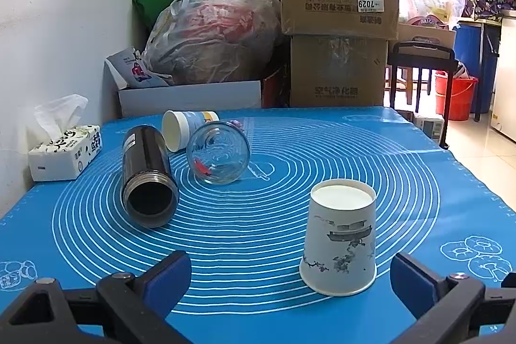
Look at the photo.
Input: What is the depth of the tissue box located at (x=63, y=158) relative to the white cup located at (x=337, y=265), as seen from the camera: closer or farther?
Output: farther
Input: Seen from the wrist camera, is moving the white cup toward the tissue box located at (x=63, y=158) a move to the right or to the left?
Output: left
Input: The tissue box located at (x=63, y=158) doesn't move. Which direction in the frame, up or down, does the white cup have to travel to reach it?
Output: up
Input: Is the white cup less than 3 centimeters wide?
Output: no
